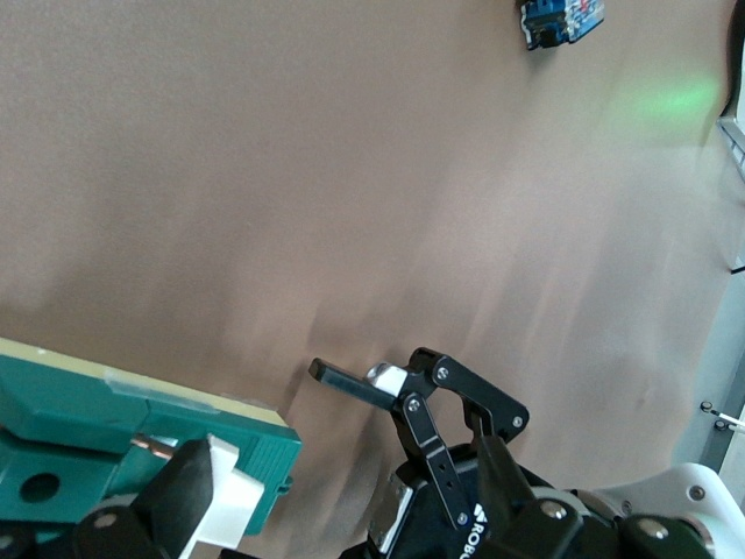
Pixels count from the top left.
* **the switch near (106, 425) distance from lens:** 0.130 m.
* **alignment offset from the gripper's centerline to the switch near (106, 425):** Left 0.068 m / up 0.022 m.
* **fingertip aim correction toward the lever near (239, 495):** Left 0.038 m / down 0.017 m.
